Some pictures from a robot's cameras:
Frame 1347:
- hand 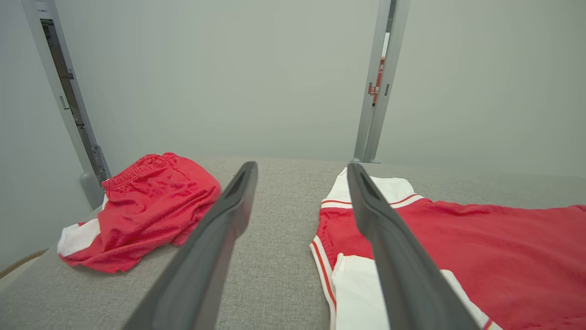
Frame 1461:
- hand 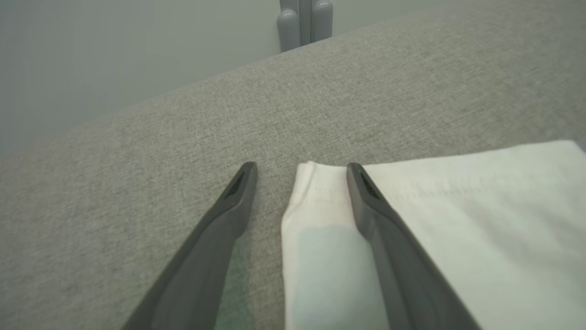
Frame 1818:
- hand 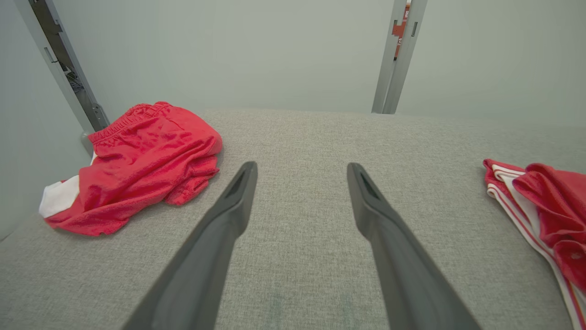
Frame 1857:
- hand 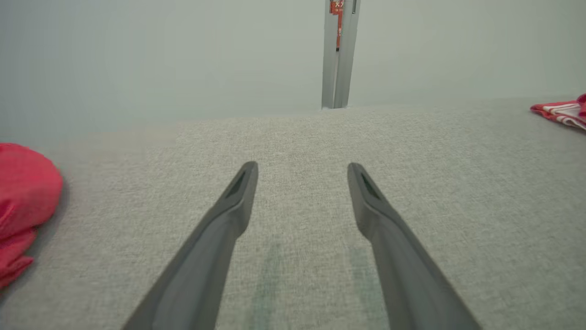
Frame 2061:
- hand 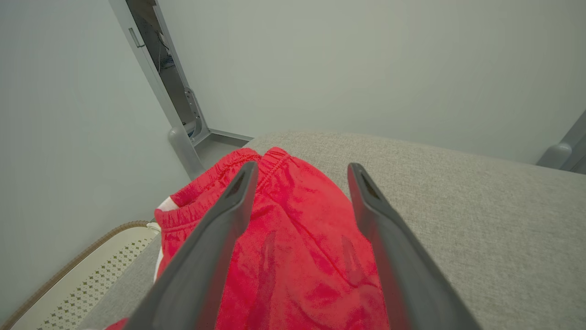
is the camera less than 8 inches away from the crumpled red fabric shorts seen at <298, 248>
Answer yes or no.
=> Yes.
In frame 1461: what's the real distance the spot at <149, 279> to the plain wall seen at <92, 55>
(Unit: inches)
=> 16.4
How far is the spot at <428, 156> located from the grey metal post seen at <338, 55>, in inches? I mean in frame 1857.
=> 17.2
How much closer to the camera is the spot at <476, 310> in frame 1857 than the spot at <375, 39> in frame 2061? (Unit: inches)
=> 12.9
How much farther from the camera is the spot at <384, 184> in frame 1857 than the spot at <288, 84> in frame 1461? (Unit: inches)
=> 1.7
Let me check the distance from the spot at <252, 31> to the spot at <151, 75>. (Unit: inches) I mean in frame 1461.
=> 7.7
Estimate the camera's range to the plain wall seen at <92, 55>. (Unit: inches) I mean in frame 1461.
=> 13.0
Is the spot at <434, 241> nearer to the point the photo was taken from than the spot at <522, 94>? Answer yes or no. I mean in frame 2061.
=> Yes.
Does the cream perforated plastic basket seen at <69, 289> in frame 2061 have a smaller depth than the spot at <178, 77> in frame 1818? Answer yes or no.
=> Yes.
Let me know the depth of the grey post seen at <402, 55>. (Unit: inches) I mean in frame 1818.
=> 24.4
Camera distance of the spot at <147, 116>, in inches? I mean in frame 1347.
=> 30.4
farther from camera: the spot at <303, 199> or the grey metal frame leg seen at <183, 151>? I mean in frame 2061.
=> grey metal frame leg seen at <183, 151>
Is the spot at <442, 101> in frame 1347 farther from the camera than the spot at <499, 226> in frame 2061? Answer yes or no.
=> Yes.
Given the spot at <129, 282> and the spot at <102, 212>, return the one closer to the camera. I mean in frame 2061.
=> spot at <129, 282>
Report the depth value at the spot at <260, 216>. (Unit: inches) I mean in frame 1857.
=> 6.1
